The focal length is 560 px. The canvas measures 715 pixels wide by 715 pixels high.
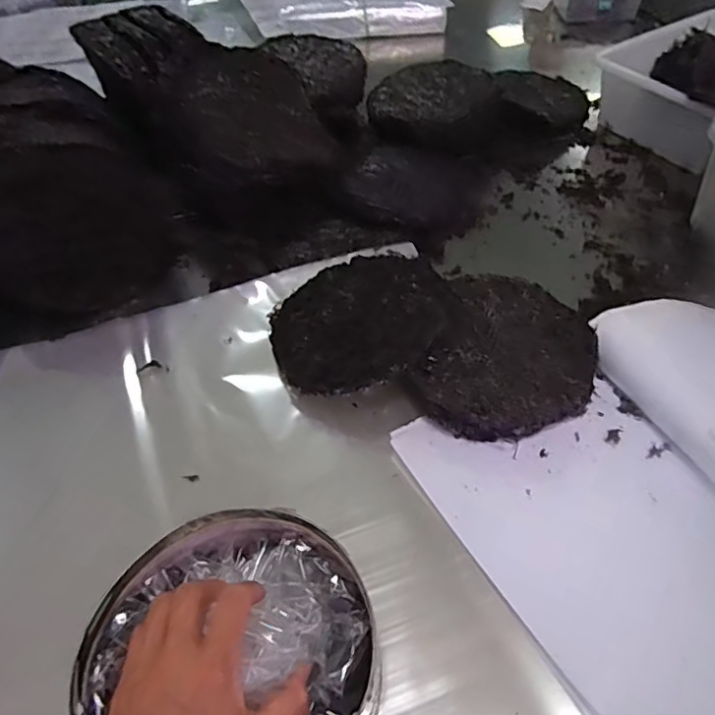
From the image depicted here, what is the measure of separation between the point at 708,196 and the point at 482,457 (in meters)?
0.511

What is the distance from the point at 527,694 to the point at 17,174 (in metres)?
0.672

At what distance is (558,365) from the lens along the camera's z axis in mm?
550

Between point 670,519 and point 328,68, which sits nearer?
point 670,519

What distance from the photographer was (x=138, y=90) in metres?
0.791

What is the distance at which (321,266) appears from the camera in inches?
27.53

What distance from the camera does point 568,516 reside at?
1.579ft

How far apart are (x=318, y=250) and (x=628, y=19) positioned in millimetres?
1002

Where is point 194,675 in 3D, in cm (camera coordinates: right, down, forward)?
(-8.8, 17.2, 30.1)

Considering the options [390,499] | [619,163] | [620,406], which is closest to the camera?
[390,499]

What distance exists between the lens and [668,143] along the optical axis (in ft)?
2.868

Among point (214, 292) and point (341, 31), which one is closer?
point (214, 292)

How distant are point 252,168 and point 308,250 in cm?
13.8

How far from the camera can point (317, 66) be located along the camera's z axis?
3.148 feet

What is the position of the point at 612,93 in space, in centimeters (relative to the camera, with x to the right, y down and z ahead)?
(42.5, -43.7, 91.6)

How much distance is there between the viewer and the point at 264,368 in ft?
2.048

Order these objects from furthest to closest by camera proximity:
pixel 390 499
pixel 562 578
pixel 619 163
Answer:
1. pixel 619 163
2. pixel 390 499
3. pixel 562 578

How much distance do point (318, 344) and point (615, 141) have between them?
26.92 inches

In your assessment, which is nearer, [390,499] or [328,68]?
[390,499]

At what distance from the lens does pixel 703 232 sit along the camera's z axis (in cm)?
74.5

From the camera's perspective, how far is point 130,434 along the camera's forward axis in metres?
0.582

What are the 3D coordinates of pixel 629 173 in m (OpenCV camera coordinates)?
(0.435, -0.292, 0.869)

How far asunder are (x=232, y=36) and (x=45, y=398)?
96.6cm
